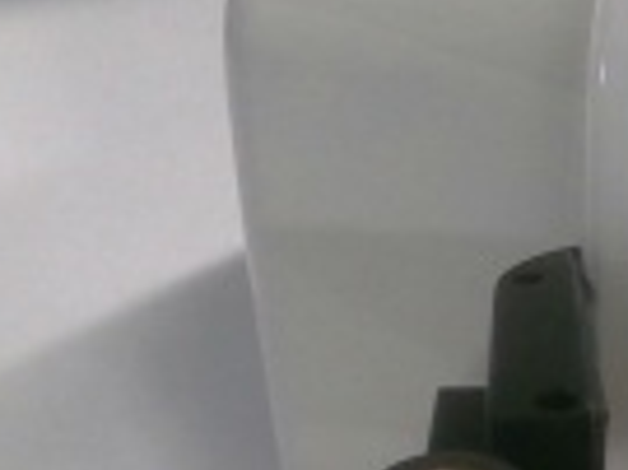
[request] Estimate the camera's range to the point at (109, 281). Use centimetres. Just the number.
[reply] 20
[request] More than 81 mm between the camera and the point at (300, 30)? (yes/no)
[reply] yes
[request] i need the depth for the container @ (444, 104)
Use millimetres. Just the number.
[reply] 138
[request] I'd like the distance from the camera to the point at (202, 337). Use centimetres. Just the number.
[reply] 20
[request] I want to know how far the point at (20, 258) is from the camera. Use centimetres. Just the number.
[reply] 19
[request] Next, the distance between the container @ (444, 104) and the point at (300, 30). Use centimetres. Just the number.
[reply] 3
